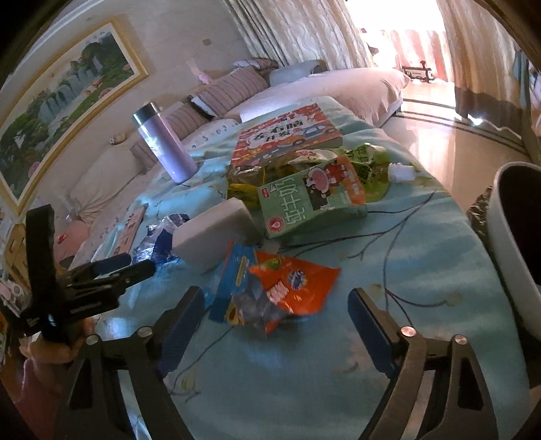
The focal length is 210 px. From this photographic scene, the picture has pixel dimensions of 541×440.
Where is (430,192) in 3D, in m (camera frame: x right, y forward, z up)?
(0.145, 0.151, 0.037)

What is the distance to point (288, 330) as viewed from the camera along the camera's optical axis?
5.43 inches

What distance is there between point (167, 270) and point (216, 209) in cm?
12.1

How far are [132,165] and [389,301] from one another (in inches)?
81.56

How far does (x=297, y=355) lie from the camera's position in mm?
123

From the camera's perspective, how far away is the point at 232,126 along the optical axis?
136.4 cm

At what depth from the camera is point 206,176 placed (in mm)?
370

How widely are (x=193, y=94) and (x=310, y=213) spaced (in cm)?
225.2

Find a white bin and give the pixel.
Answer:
(517, 243)

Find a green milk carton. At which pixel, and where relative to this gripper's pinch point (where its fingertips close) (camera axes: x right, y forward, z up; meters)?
(311, 199), offset (0.029, 0.039, 0.063)

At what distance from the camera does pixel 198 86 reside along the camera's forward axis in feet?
5.819

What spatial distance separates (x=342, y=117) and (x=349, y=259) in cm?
29.0

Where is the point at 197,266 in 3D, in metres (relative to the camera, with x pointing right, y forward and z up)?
(-0.078, 0.201, -0.034)

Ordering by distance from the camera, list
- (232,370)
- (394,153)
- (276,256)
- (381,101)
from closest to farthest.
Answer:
1. (232,370)
2. (276,256)
3. (394,153)
4. (381,101)

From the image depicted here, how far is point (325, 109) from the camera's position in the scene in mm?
382

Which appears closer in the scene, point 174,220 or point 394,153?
point 394,153

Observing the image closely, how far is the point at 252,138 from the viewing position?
33.1 centimetres

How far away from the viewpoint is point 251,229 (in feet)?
0.626

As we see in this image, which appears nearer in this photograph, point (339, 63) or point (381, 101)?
point (381, 101)

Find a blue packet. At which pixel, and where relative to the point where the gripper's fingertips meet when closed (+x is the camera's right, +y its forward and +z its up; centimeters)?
(233,281), offset (-3.2, 2.4, -0.1)

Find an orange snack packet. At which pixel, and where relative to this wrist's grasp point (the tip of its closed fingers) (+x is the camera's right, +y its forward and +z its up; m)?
[291,288], offset (0.010, 0.006, 0.000)

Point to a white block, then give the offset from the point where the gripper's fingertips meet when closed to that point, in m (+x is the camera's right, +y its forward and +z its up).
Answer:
(213, 233), offset (-0.056, 0.054, 0.035)
